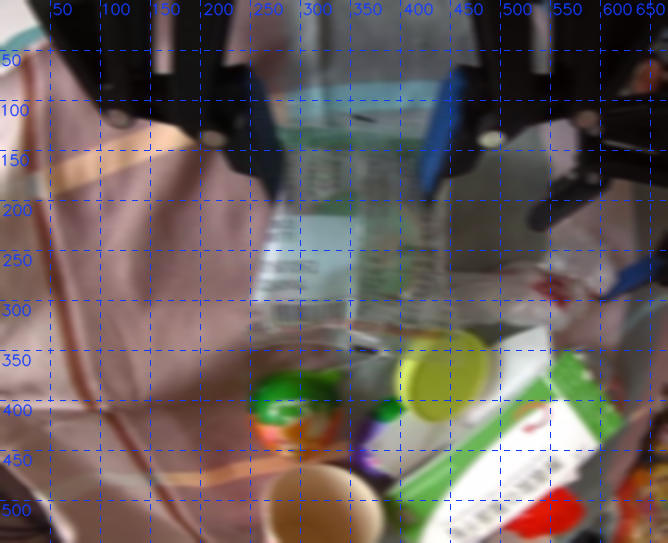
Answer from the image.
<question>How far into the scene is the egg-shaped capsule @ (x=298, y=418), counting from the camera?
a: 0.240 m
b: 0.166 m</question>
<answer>b: 0.166 m</answer>
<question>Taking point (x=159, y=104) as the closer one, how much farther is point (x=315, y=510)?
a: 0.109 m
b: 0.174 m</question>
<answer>a: 0.109 m</answer>
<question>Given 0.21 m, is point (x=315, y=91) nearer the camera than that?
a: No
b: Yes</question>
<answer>b: Yes</answer>
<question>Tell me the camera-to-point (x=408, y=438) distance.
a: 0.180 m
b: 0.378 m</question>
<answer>a: 0.180 m</answer>
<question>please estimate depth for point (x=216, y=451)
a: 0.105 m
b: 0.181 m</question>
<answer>b: 0.181 m</answer>
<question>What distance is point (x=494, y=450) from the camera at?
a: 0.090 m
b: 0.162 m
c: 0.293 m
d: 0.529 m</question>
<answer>b: 0.162 m</answer>
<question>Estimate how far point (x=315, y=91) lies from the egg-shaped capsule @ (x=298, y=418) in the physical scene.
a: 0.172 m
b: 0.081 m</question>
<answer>a: 0.172 m</answer>
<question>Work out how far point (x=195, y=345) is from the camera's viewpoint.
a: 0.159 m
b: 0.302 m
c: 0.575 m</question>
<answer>a: 0.159 m</answer>
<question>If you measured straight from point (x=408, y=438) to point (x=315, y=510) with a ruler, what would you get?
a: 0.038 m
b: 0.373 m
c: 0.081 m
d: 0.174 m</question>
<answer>c: 0.081 m</answer>
